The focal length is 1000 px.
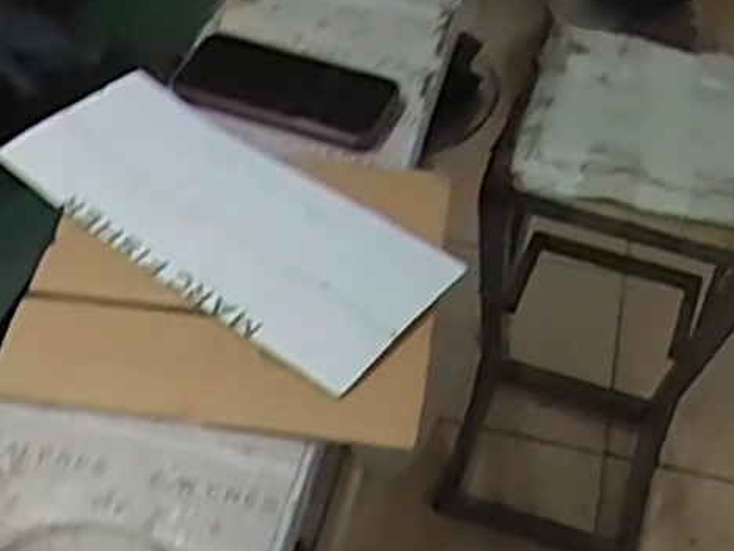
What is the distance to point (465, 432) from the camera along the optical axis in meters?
1.532

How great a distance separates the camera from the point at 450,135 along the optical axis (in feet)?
7.687

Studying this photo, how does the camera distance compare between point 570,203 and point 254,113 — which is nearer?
point 254,113

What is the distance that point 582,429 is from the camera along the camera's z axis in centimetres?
151.8

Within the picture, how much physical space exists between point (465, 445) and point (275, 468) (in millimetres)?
995

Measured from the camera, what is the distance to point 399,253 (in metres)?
0.621

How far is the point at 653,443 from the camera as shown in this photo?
4.951 feet

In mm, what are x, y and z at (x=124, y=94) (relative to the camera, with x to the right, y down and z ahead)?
(-173, -129, 729)

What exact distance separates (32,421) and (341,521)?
89.6 cm

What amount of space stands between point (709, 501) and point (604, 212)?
72.7 centimetres

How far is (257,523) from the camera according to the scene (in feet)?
1.726

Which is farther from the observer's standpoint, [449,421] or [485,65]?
[485,65]

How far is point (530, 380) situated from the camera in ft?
4.963

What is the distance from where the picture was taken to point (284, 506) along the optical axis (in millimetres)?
535

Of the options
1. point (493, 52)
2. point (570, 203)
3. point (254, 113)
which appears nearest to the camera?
point (254, 113)

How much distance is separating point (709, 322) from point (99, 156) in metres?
0.756

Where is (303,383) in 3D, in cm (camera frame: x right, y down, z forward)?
(-3.6, 6.2, 57.4)

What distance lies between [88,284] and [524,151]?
52.5 centimetres

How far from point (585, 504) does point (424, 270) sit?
972 mm

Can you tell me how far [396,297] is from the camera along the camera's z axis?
0.607 meters

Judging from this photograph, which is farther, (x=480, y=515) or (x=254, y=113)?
(x=480, y=515)

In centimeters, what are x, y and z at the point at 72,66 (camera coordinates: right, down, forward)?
(-21.9, -15.5, 76.0)

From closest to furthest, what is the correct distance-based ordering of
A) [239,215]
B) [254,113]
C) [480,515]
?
[239,215] < [254,113] < [480,515]
